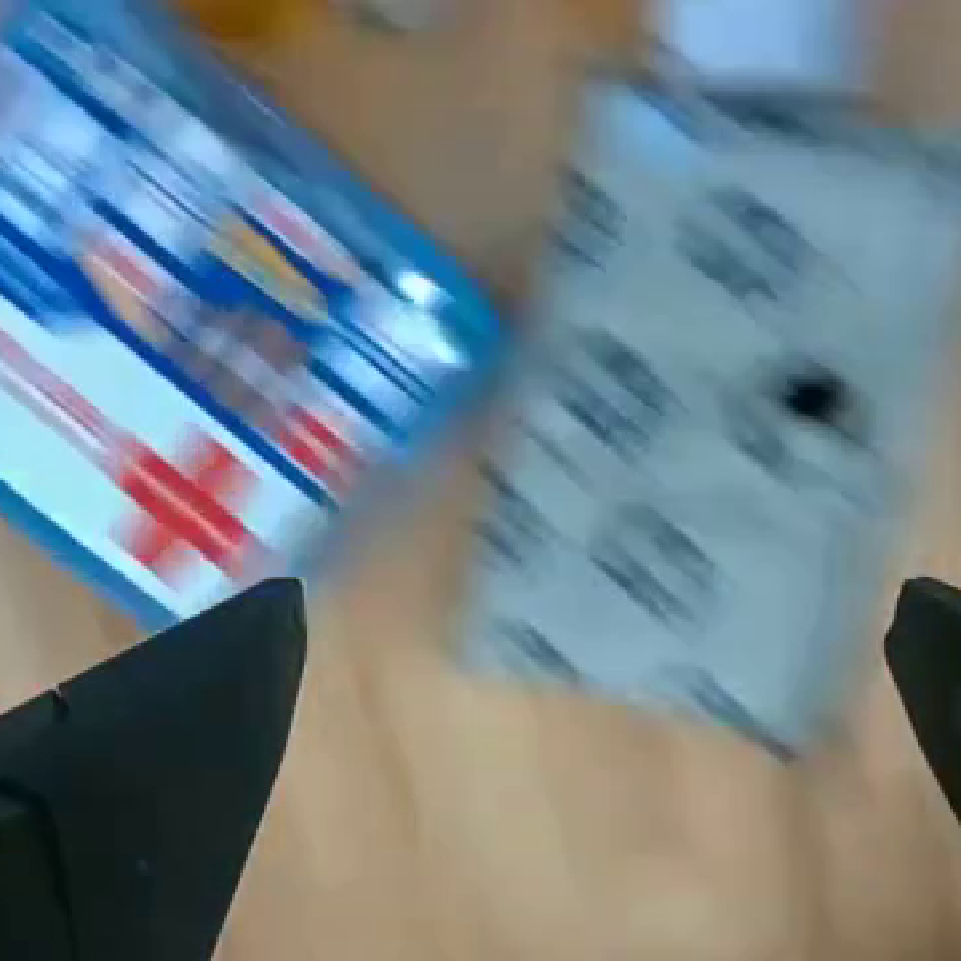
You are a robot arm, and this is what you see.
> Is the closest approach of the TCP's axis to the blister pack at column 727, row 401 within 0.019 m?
nope
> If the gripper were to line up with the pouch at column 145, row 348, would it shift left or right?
left
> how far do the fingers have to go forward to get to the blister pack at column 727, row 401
approximately 5.0 in
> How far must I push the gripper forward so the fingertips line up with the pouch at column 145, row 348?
approximately 5.2 in
